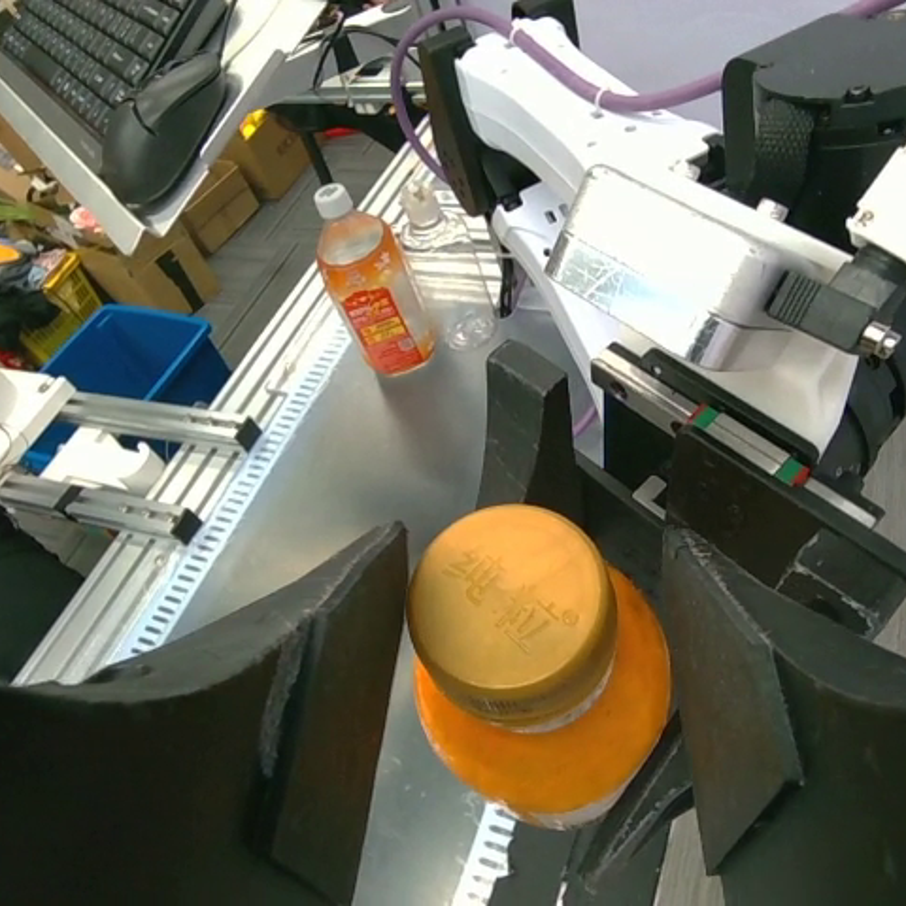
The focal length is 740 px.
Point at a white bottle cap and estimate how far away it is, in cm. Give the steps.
Location: (418, 197)
Endpoints: (410, 182), (432, 226)
Apparent size = sqrt((432 - 410)^2 + (226 - 182)^2) = 49 px
Actual size: about 4.3 cm
Distance = focal length * actual size / apparent size = 740 * 4.3 / 49 = 64.9 cm
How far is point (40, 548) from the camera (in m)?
0.86
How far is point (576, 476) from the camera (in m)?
0.22
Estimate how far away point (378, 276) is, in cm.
69.5
